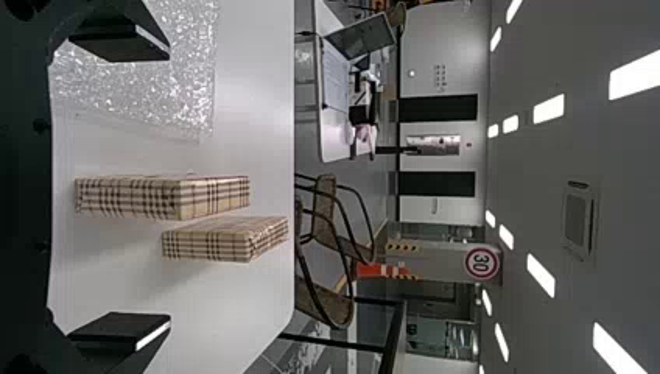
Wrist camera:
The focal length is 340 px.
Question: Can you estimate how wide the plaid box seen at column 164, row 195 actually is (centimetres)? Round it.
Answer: about 3 cm

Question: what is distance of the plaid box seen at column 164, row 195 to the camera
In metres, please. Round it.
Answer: about 0.25 m

